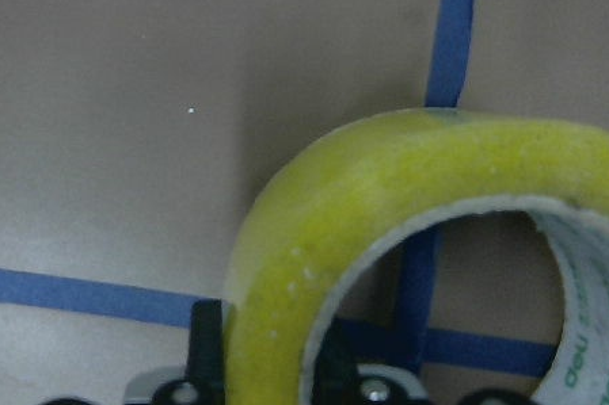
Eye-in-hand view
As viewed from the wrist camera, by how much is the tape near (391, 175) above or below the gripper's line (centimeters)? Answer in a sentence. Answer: According to the wrist camera, the tape near (391, 175) sits relative to the claw's center line at 4.9 cm up.
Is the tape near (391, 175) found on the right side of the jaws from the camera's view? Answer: Yes
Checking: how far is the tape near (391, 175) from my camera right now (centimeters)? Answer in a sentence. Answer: From the viewpoint of this photo, the tape near (391, 175) is 12.4 cm away.
